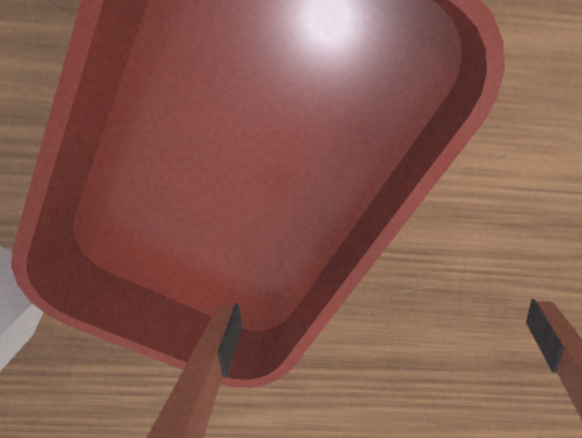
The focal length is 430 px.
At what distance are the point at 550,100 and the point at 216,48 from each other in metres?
0.12

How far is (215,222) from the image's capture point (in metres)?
0.18

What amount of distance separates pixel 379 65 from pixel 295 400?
176 mm

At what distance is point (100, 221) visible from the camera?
18.7 centimetres

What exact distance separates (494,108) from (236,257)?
119 mm

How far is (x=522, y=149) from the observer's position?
0.510ft

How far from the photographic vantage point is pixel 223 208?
0.585ft

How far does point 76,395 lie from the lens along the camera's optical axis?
0.803ft

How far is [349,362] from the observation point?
21.5 centimetres

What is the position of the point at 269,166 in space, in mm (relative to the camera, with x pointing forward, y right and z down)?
(168, -7, -20)

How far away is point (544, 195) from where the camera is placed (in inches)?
6.40

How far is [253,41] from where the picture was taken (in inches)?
5.83

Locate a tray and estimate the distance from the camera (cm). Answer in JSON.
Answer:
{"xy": [246, 122], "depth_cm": 16.1}

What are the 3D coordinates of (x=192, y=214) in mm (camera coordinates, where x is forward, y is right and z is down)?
(181, -39, -1)
